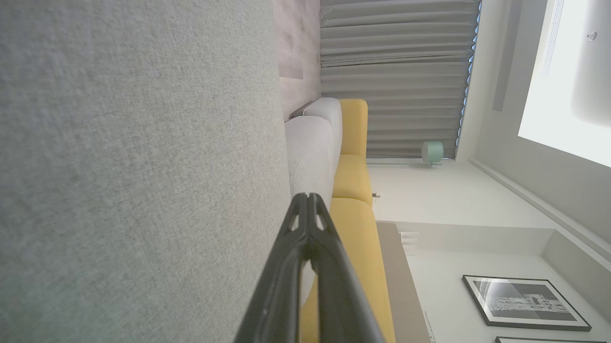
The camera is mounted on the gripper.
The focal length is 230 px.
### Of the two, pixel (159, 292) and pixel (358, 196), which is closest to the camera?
Of the two, pixel (159, 292) and pixel (358, 196), the one nearest the camera is pixel (159, 292).

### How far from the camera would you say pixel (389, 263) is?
From where the picture was taken, pixel (389, 263) is about 1.539 m away.

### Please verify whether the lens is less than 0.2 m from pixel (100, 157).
yes

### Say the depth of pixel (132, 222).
The distance between the lens and pixel (132, 222) is 0.118 m.

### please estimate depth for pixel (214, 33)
Pixel (214, 33) appears at a camera distance of 0.177 m.

